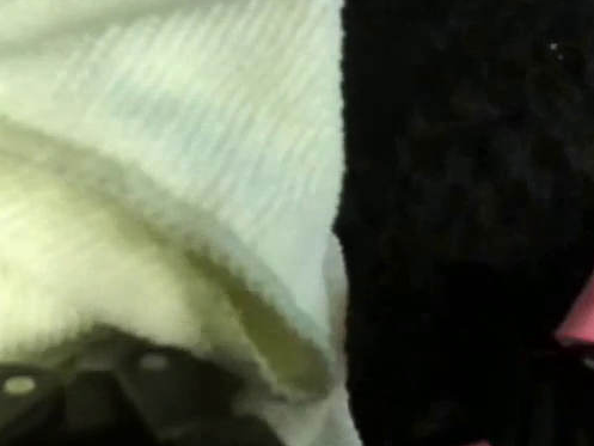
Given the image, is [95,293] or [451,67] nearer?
[95,293]

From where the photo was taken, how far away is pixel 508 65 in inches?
8.04

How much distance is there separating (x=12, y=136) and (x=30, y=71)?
1.2 cm

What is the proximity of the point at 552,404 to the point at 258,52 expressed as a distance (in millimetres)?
67

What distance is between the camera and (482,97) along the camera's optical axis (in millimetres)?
205

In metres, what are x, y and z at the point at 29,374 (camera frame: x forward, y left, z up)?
(0.116, 0.036, -0.021)

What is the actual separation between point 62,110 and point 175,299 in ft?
0.109

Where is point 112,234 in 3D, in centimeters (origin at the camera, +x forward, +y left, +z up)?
(12.9, 2.8, -0.2)

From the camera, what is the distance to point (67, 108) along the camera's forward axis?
0.423 feet

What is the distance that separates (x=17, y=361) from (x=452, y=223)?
4.42 inches

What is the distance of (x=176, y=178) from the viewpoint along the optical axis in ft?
0.422

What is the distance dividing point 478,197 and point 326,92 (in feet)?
0.252

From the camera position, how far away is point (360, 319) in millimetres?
209

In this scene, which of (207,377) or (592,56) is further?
(592,56)

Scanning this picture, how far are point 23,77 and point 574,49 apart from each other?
0.128 metres

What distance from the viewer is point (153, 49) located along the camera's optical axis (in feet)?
0.440

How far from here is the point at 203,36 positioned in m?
0.136

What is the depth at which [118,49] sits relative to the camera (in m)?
0.133

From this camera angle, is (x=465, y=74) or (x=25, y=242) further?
(x=465, y=74)

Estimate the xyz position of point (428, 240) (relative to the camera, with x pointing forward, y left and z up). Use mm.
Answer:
(209, -29, -4)

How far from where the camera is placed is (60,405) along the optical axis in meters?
0.114
